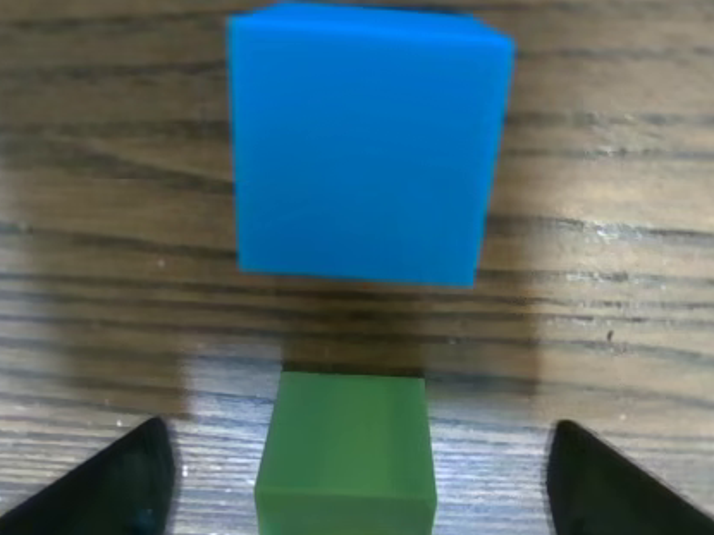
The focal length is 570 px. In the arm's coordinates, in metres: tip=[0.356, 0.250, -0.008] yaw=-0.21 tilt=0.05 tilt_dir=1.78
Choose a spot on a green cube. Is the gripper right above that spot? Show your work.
Green cube: at (348, 473)
Going straight down, the gripper lands at: (362, 447)
Gap right in the image ≈ -0.002 m
Gap up in the image ≈ 0.009 m (as if seen from straight overhead; perspective puts the point's pixel below the landing spot)
Image right, in the arm's axes = (cos(yaw), sin(yaw)) = (cos(-0.21), sin(-0.21)) = (0.978, -0.208)
Image up, in the arm's axes = (-sin(yaw), cos(yaw)) = (0.208, 0.978)
Move = gap right × image right + gap up × image up = -0.002 × (0.978, -0.208) + 0.009 × (0.208, 0.978) = (0.000, 0.009) m
Goal = tip + move = (0.356, 0.250) + (0.000, 0.009) = (0.356, 0.259) m
Distance to move = √(0.000² + 0.009²) = 0.009 m
Lined up (within 0.02 m)? 0.009 < 0.02, so yes
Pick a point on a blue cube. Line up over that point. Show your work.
Blue cube: at (372, 140)
Going straight down, the gripper lands at: (362, 447)
Gap right in the image ≈ 0.001 m
Gap up in the image ≈ 0.058 m
Image right, in the arm's axes = (cos(yaw), sin(yaw)) = (cos(-0.21), sin(-0.21)) = (0.978, -0.208)
Image up, in the arm's axes = (-sin(yaw), cos(yaw)) = (0.208, 0.978)
Move = gap right × image right + gap up × image up = 0.001 × (0.978, -0.208) + 0.058 × (0.208, 0.978) = (0.013, 0.057) m
Goal = tip + move = (0.356, 0.250) + (0.013, 0.057) = (0.369, 0.307) m
Distance to move = √(0.013² + 0.057²) = 0.058 m
Lined up before moving (within 0.02 m)? 0.058 ≥ 0.02, so no
